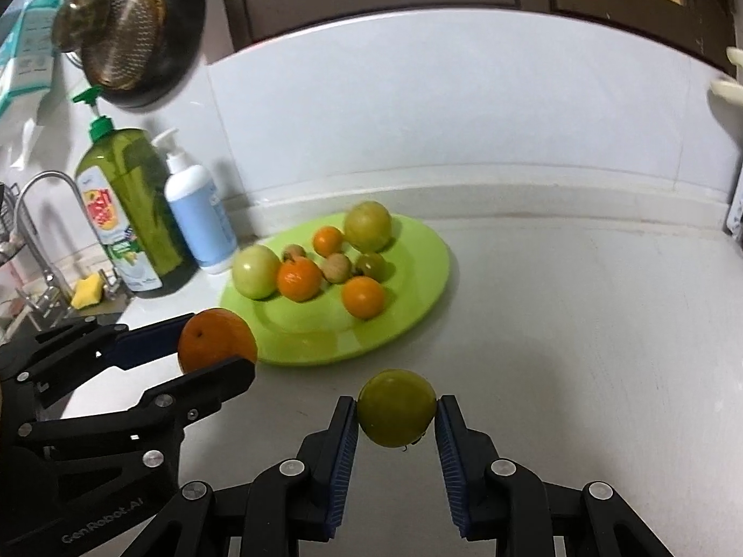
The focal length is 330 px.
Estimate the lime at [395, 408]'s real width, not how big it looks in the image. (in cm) 2.7 centimeters.
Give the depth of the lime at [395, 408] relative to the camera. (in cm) 11.1 centimeters.
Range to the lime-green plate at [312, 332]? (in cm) 26.3 centimeters.
